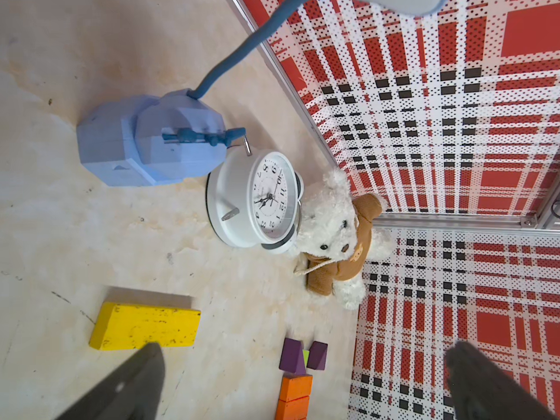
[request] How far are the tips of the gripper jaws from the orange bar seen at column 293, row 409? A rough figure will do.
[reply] 44 centimetres.
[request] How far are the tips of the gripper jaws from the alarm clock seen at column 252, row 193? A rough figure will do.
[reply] 21 centimetres.
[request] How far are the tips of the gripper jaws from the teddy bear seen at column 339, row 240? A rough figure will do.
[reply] 34 centimetres.
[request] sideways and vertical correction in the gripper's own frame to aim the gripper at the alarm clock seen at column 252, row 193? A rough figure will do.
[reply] 5 centimetres to the left; 5 centimetres down.
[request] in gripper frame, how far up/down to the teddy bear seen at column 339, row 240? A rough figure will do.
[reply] 17 centimetres down.
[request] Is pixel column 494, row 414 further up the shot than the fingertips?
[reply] No.
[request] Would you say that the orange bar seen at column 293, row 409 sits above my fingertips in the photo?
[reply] No.
